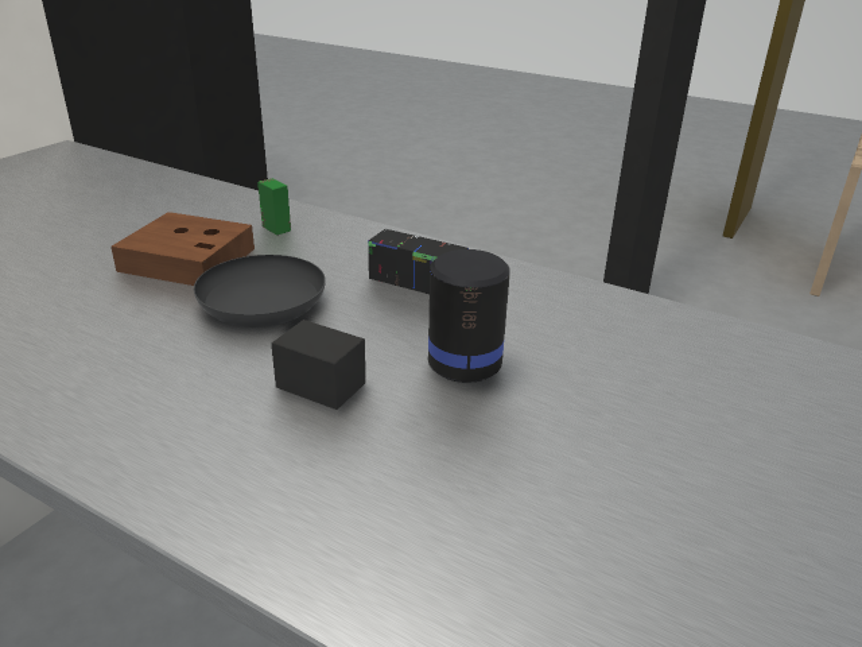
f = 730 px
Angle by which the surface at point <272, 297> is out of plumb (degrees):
90
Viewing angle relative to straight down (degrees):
59
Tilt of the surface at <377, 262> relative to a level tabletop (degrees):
90
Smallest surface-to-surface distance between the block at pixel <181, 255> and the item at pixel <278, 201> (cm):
4.8
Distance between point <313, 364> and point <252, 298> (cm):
21.4
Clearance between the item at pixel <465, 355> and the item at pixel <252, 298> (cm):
14.7
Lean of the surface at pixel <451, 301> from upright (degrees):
0
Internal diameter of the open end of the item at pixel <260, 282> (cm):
14.2
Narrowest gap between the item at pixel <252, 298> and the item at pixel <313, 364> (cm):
7.1
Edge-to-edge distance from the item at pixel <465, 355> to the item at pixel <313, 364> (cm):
6.6
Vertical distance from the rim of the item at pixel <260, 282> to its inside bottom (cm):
1.9
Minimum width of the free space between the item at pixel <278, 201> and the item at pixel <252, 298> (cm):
10.8
